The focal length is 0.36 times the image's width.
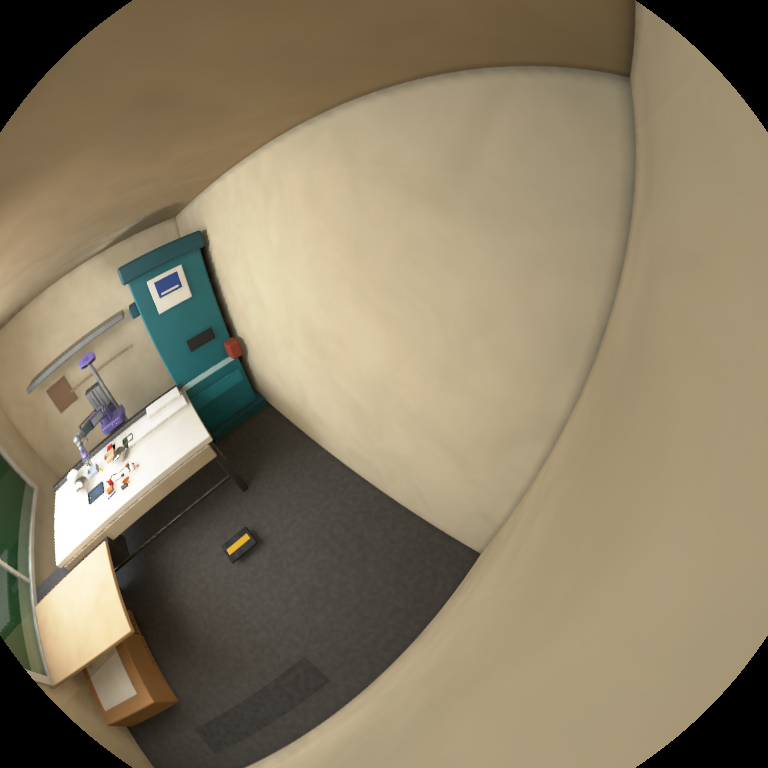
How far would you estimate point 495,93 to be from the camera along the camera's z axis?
355mm

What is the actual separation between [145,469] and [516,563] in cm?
236.9

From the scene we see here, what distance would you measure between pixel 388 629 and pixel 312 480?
142.0 cm

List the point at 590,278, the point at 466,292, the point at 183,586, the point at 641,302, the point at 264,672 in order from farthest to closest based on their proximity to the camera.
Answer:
the point at 183,586, the point at 264,672, the point at 466,292, the point at 590,278, the point at 641,302

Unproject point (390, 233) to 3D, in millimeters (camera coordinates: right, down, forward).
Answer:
(22, -499, 826)

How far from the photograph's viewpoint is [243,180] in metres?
1.154

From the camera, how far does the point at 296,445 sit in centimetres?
264.3

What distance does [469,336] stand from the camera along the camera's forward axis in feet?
2.812

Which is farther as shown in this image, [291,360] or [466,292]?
[291,360]

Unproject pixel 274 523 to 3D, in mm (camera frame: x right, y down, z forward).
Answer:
(-915, 1166, 1986)

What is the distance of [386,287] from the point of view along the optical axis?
97.7 cm

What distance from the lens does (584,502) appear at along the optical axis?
0.733 ft

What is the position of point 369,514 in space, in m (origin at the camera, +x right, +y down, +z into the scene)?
(-0.115, 1.039, 2.036)

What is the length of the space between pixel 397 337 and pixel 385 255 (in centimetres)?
33.0

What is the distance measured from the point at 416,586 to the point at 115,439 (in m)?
2.956

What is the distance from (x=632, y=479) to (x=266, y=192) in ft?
5.335

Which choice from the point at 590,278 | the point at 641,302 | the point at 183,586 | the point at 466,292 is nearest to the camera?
the point at 641,302

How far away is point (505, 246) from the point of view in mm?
614

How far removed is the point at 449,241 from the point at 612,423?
0.659 meters

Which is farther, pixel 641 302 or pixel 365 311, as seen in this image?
pixel 365 311

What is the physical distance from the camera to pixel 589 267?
0.491 m

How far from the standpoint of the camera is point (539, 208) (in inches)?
19.45

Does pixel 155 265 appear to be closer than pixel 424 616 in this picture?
No
